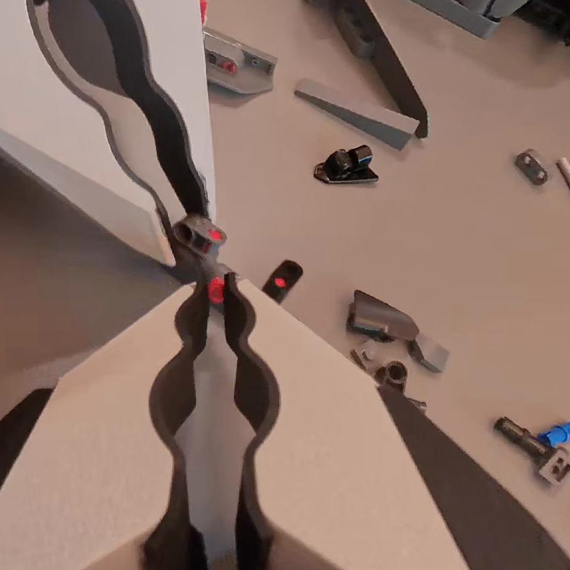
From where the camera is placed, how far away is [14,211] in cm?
16.8

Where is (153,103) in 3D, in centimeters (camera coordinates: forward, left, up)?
(14.3, 3.6, 4.7)

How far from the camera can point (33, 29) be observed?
11.5cm

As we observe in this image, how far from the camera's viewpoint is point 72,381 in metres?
0.090

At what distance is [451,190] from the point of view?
223 millimetres

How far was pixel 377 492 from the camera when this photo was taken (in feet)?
0.247

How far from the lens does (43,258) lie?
0.538 ft

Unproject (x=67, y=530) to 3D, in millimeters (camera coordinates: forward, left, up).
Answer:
(63, 28, -32)

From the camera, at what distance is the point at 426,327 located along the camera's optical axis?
192 mm

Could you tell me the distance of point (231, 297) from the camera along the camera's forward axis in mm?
124

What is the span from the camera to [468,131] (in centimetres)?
24.0
